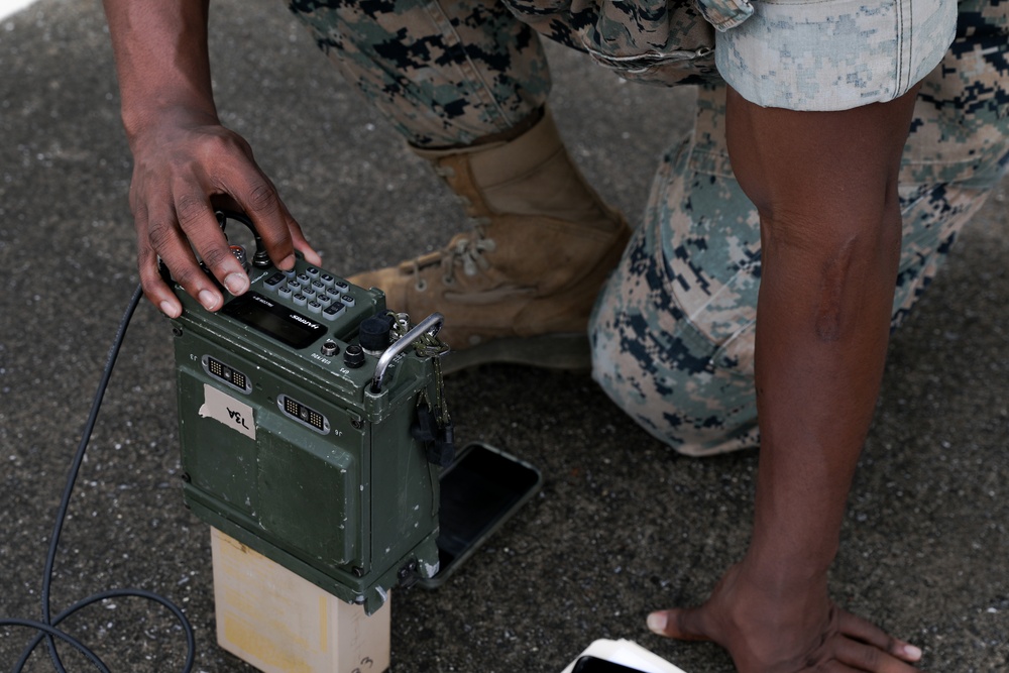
I'm trying to tell which is farther from the camera, the smartphone @ column 478, row 501 or the military radio.
=> the smartphone
From the viewpoint of this shot, is the spot at column 428, row 203 under 5 feet away? Return a boolean.
=> false
How far is the tan combat boot from where the picture was taken in feet?
=> 6 feet
Taking depth into account, what's the distance between the tan combat boot @ column 513, row 256 and the smartphone @ column 478, row 501 in feet?
=> 1 foot
Which is nearest the camera out of the spot at column 954, row 205 and the spot at column 203, row 208?
=> the spot at column 203, row 208
Under 3.4 feet from the camera, the spot at column 926, row 402? Return a boolean.
=> false
